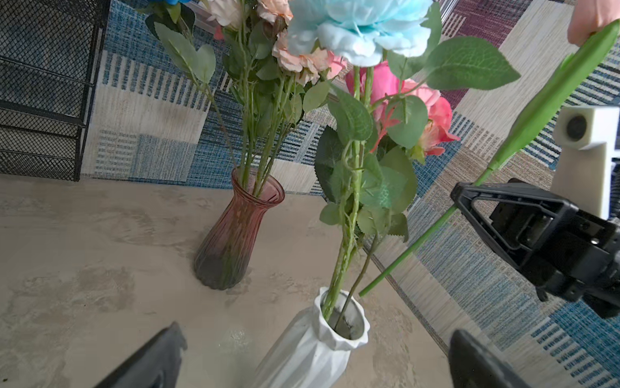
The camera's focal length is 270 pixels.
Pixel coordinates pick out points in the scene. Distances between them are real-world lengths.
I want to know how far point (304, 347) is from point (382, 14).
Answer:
291 millimeters.
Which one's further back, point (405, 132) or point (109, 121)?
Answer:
Point (109, 121).
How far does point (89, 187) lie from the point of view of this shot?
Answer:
569 millimeters.
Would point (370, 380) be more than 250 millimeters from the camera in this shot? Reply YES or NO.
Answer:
YES.
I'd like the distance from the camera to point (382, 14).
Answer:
125 millimeters.
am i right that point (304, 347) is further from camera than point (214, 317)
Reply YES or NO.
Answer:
NO.
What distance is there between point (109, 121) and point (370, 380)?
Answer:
709 millimeters.
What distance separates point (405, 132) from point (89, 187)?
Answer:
636 millimeters.
